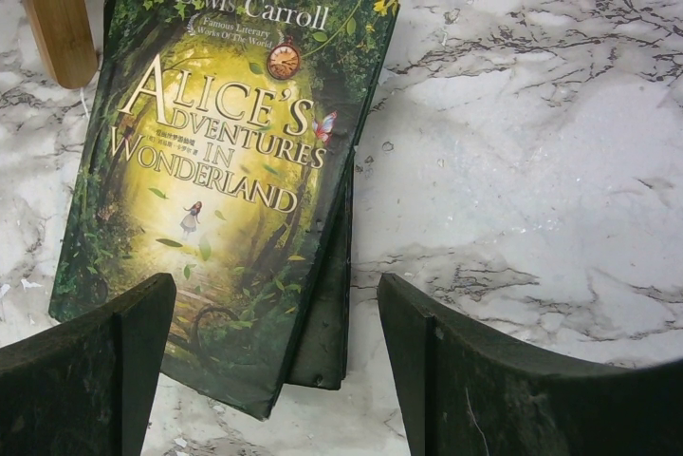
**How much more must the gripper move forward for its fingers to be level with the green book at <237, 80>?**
4.3in

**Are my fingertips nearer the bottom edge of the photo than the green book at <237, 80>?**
yes

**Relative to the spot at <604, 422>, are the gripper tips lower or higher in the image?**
higher

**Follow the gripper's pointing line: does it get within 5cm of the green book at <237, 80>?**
yes

